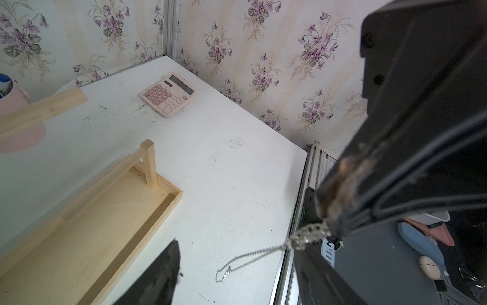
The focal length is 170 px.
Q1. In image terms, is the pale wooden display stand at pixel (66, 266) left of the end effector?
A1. Yep.

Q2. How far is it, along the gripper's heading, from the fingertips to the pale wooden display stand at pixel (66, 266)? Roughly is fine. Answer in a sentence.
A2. Counting only the direction the gripper points, the pale wooden display stand at pixel (66, 266) is ahead of the jaw tips by 11 centimeters.

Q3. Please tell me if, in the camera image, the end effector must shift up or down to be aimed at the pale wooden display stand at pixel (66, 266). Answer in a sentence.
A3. To aim directly at the pale wooden display stand at pixel (66, 266), the end effector must shift, in its own camera frame, down.

